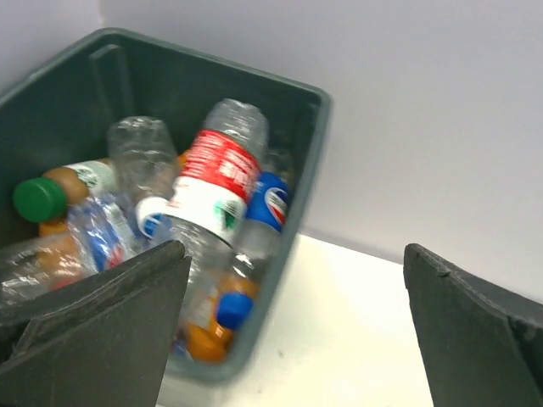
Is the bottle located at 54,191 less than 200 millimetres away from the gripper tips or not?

no

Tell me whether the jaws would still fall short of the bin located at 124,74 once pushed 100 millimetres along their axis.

yes

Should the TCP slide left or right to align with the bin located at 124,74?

left

